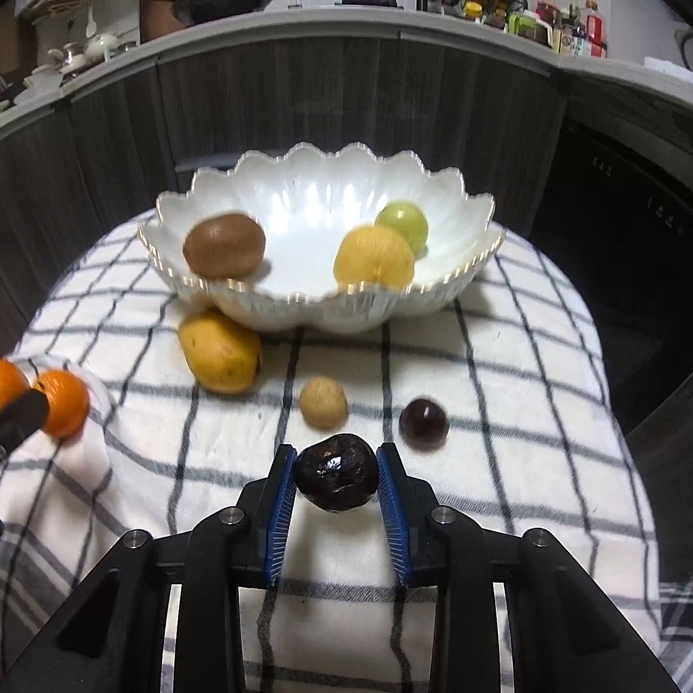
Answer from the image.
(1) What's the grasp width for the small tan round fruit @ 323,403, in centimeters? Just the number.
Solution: 2.7
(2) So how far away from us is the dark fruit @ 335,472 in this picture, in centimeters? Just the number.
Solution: 10.6
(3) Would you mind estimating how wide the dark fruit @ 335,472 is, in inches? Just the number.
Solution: 1.1
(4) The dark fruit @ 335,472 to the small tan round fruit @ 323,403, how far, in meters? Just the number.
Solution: 0.071
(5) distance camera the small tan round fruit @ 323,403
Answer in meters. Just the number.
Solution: 0.175
